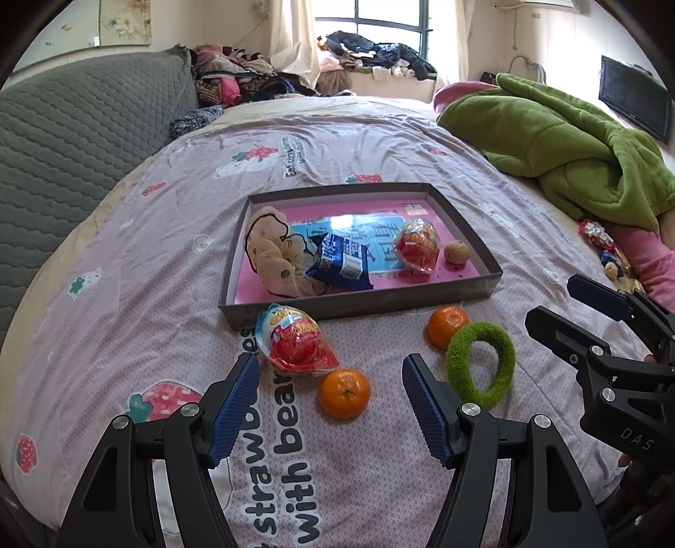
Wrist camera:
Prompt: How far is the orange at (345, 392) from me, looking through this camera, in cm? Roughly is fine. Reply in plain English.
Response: The estimated depth of the orange at (345, 392) from the camera is 17 cm.

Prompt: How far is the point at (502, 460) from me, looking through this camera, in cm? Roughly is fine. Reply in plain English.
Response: The estimated depth of the point at (502, 460) from the camera is 15 cm.

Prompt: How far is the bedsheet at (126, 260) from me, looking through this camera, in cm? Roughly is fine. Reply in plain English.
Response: The estimated depth of the bedsheet at (126, 260) from the camera is 31 cm.

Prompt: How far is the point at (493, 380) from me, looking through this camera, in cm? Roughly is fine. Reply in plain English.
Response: The estimated depth of the point at (493, 380) from the camera is 19 cm.

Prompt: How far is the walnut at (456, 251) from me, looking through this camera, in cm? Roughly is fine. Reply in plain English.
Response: The estimated depth of the walnut at (456, 251) from the camera is 28 cm.

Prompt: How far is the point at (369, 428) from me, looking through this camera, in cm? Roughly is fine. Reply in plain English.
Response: The estimated depth of the point at (369, 428) from the camera is 18 cm.

